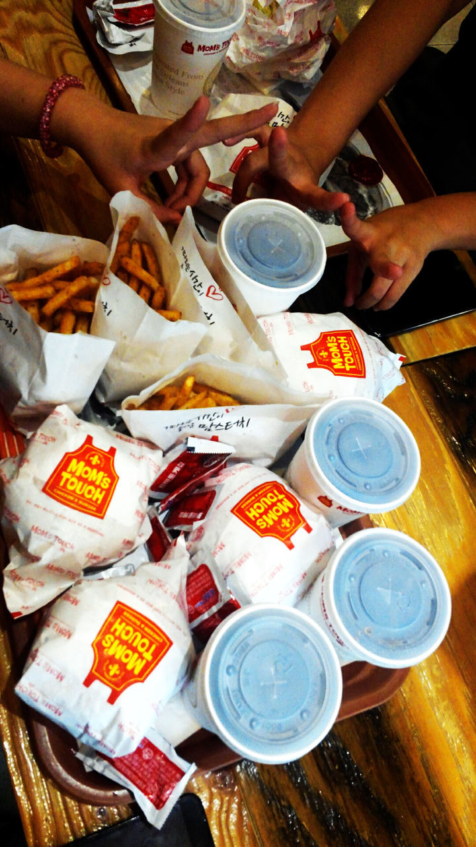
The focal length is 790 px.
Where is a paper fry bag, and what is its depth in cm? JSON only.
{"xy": [137, 317], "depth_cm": 54.3}
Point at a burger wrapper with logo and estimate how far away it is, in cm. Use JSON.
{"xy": [112, 656], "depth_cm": 47.3}
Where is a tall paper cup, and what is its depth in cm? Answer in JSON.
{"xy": [267, 684], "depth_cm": 47.8}
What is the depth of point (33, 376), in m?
0.538
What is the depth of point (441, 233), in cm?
74.9
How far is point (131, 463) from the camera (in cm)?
53.4
